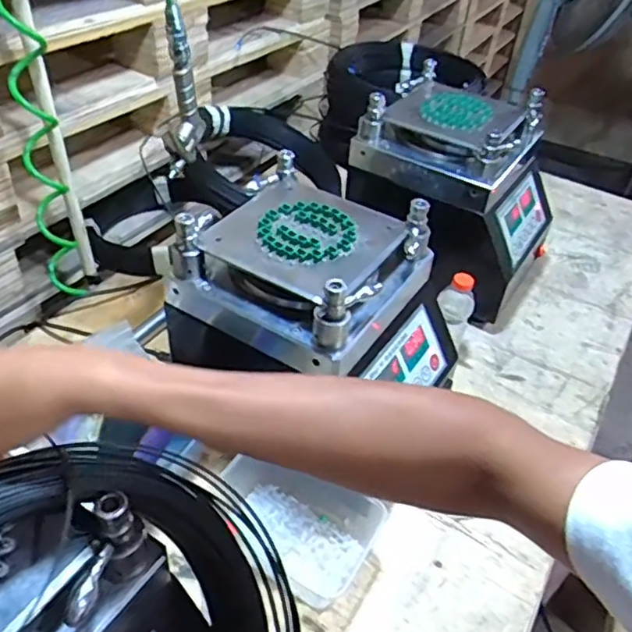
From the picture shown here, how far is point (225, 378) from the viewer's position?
0.371m

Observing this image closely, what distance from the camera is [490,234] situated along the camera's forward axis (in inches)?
34.31

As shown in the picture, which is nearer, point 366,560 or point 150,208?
point 366,560

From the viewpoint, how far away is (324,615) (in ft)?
2.040

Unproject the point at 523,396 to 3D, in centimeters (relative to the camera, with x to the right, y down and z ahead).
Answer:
(29.6, 11.5, 87.9)

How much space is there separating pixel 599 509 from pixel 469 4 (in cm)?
216.5

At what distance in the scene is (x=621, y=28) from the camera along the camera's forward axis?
188.0 cm

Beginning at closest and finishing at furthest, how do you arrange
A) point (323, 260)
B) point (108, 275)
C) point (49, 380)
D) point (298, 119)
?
point (49, 380), point (323, 260), point (108, 275), point (298, 119)

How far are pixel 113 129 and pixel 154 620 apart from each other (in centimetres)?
98.2

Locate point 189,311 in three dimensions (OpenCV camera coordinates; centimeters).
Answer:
(-13.6, -0.5, 65.7)

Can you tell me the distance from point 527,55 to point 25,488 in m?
2.108

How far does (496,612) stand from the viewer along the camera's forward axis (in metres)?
0.640

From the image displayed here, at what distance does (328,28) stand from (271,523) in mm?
1168

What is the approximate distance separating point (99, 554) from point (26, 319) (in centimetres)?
75.3

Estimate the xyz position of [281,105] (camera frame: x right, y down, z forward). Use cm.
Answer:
(-8.0, -48.4, 141.4)

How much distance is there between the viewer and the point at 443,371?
0.736 metres

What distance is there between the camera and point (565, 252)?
3.790 ft

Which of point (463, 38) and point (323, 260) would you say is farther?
point (463, 38)

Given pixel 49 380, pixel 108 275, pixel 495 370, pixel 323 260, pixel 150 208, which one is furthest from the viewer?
pixel 150 208

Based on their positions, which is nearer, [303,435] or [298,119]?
[303,435]

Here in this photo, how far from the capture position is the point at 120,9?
96.4 cm

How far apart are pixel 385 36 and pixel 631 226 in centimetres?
97.3

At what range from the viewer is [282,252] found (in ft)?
2.016
